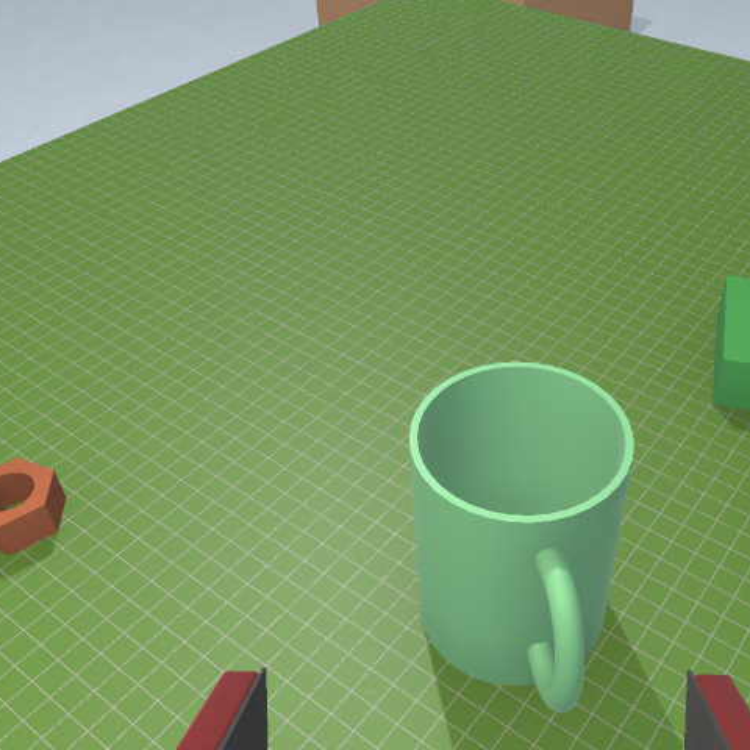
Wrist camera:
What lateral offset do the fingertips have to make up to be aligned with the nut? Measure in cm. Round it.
Close to 23 cm left.
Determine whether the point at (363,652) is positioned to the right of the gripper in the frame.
no
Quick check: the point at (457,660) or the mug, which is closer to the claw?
My pick is the mug.
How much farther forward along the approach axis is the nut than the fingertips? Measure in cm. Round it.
Around 26 cm to go.
